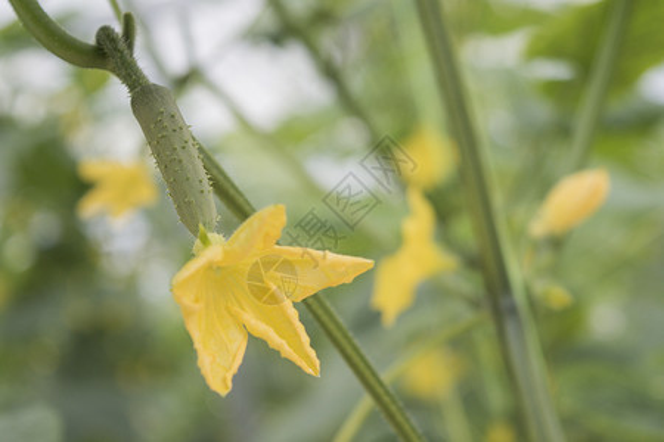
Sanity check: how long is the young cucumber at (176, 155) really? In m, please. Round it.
0.04m
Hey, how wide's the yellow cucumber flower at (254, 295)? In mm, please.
40mm
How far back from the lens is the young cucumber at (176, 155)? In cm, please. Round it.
25cm
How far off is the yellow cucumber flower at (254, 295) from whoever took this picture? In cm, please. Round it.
27cm
